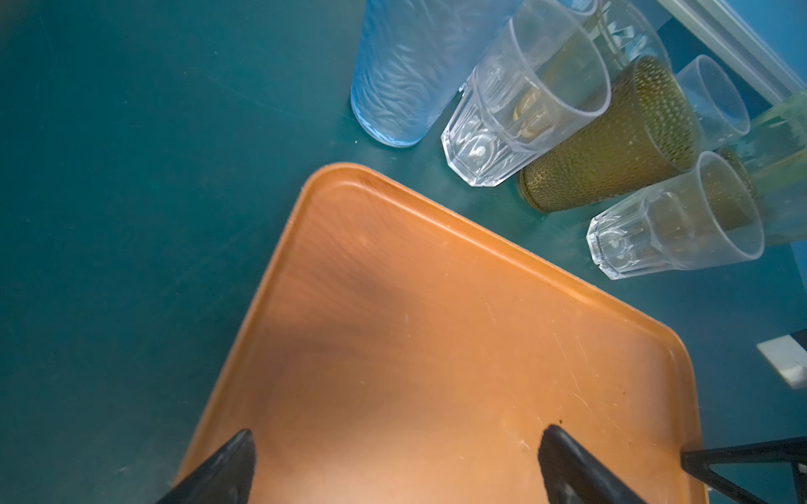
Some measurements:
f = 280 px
Relative to my gripper, is the tall frosted bluish tumbler @ (424, 43) on the left or the right?
right
Forward distance along the approach axis, fingertips to the orange-brown tray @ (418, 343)? Answer in mm.
81
Is the orange-brown tray located at the right of the gripper, in this picture?
Yes.
Report the distance the tall frosted bluish tumbler @ (424, 43) lies ahead of the fingertips along the gripper's heading. Answer in mm.
112
